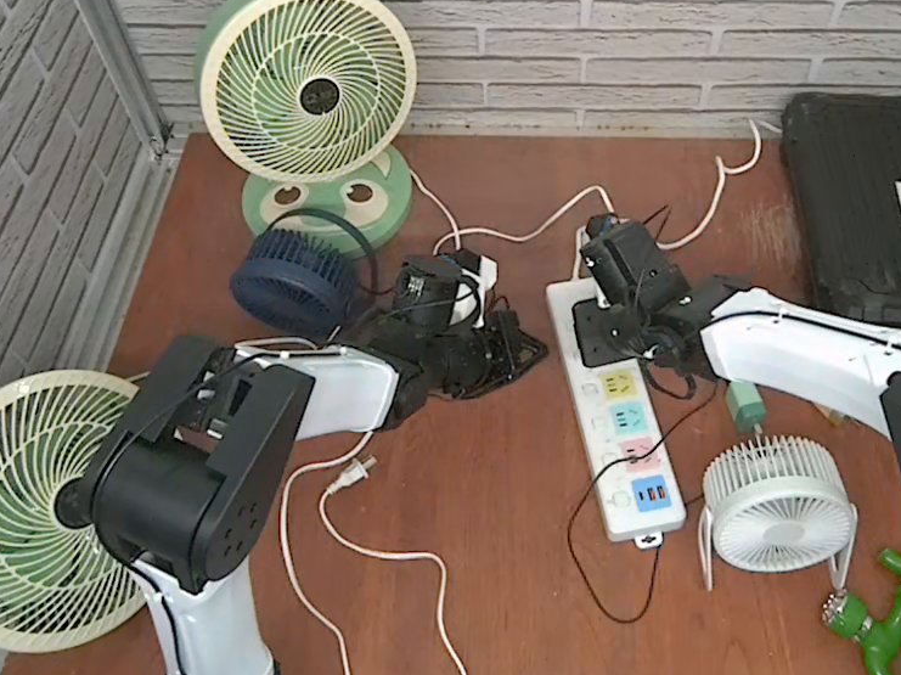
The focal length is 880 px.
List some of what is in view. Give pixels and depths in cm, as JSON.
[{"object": "white small desk fan", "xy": [773, 504], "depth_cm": 77.1}, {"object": "dark blue small fan", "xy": [304, 263], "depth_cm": 104.2}]
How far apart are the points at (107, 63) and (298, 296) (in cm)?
45.2
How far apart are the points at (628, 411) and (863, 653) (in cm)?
30.7
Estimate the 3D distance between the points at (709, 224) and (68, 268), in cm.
78.5
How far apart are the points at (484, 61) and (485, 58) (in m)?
0.004
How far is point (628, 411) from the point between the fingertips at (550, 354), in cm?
10.2
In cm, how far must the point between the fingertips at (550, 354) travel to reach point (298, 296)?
27.6
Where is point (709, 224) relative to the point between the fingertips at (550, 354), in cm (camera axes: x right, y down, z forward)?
20.5, -13.9, 16.4
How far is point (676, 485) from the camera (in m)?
0.88
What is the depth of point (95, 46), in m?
1.11
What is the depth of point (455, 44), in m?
1.15
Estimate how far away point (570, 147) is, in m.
1.23
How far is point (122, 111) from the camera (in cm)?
118.6
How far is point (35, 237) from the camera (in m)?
0.99
